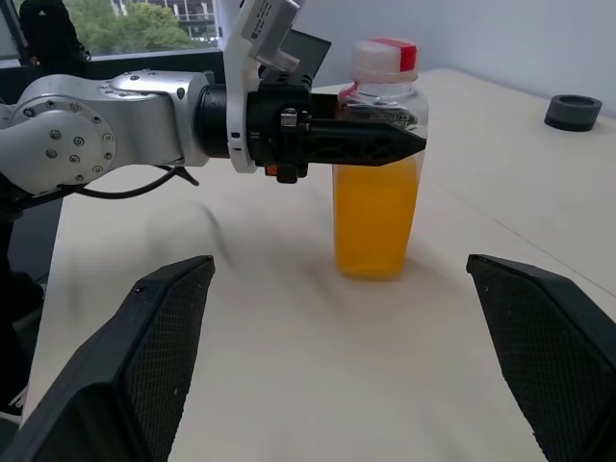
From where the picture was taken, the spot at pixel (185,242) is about 35.5 centimeters away.
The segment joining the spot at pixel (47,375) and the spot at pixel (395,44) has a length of 30.2 centimeters.
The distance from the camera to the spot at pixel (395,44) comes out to 22.3 centimeters.
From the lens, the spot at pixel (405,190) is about 25.4 centimeters away.
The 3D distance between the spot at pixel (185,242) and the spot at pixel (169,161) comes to 11.7 centimeters.
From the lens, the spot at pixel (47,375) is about 24.5 centimeters away.
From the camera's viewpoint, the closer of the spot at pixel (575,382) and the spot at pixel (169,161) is the spot at pixel (575,382).
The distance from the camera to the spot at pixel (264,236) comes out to 36.0 centimeters.
